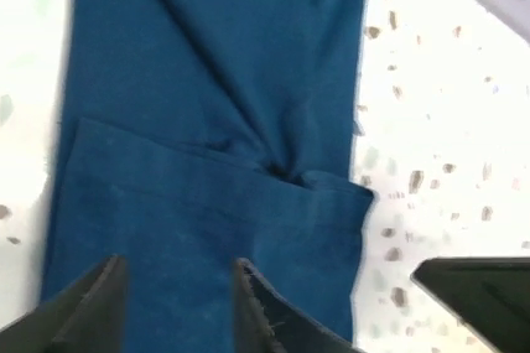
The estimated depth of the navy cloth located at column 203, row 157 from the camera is 278 millimeters.
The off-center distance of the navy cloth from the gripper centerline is 10 millimeters right.
